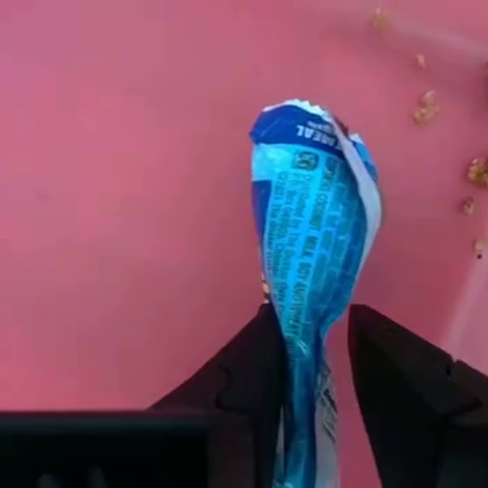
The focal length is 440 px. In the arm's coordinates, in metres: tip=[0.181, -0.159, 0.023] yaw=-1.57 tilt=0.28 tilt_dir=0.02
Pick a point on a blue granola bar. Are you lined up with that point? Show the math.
Blue granola bar: pixel (311, 232)
Spot straight below the gripper: (316, 320)
Offset right in the image: about -0.003 m
Offset up in the image: about 0.023 m
Image right, in the arm's axes = (cos(yaw), sin(yaw)) = (cos(-1.57), sin(-1.57)) = (0.001, -1.000)
Image up, in the arm's axes = (-sin(yaw), cos(yaw)) = (1.000, 0.001)
Move = offset right * image right + offset up * image up = -0.003 * (0.001, -1.000) + 0.023 * (1.000, 0.001) = (0.023, 0.003) m
Target = tip + move = (0.181, -0.159) + (0.023, 0.003) = (0.204, -0.156) m
Distance to move = sqrt(0.023^2 + 0.003^2) = 0.023 m
Lined up (within 0.02 m)? 0.023 >= 0.02, so no
